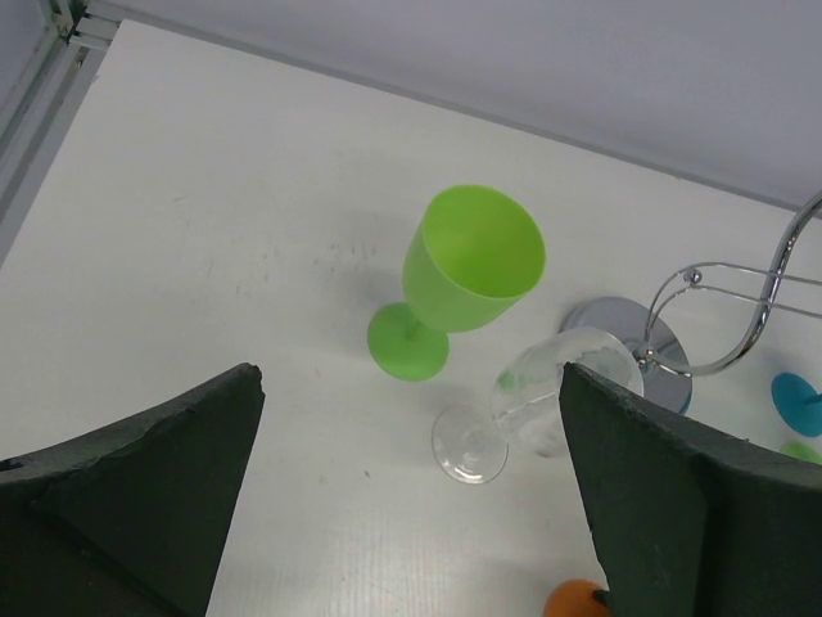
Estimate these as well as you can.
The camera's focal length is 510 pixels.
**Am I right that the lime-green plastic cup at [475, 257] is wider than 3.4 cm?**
Yes

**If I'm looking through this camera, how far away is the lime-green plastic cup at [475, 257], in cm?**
37.0 cm

